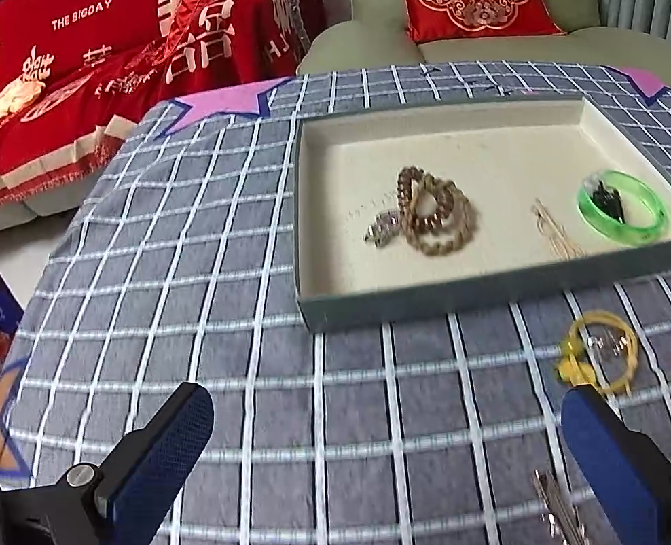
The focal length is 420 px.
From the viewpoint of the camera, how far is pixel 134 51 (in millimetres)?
1135

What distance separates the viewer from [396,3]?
3.104 feet

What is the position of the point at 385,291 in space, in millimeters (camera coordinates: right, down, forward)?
(26, 10, 217)

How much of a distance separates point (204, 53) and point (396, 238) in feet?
2.52

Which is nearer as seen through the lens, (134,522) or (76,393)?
(134,522)

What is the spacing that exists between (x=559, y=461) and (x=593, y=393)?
111 mm

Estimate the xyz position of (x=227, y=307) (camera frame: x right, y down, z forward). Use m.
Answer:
(-0.072, 0.023, 0.270)

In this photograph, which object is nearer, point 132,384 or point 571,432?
point 571,432

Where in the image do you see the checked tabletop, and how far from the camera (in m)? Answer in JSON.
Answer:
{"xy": [245, 317], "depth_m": 0.261}

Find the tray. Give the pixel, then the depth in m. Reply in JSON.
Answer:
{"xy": [489, 299], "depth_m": 0.230}

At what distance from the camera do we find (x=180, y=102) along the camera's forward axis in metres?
0.53

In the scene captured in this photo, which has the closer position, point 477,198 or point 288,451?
point 288,451

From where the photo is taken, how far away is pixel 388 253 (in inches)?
10.86

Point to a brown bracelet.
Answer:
(436, 217)

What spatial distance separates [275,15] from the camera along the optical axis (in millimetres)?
811

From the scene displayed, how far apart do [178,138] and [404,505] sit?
1.420ft

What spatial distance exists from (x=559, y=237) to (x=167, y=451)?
0.27 m

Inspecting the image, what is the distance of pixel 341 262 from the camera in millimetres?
278

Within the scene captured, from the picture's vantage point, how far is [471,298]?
0.23m

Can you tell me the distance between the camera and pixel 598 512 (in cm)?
14.7
